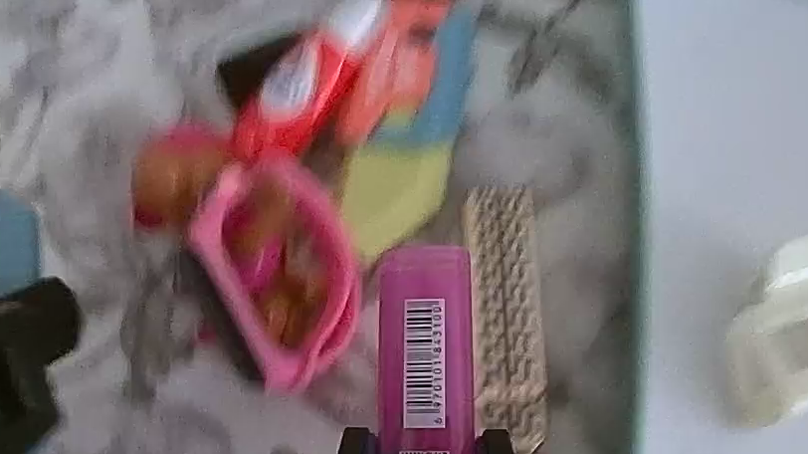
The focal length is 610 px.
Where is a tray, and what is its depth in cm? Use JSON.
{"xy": [807, 98], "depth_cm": 20.6}
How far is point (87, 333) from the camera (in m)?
0.193
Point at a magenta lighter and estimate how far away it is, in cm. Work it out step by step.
Pixel: (426, 287)
Endpoints: (379, 438), (474, 438)
Apparent size = 474 - 379 = 95 px
Physical size: about 1.8 cm
Distance = focal length * physical size / apparent size = 610 * 1.8 / 95 = 11.6 cm
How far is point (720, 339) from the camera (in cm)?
17.4
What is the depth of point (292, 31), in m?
0.201
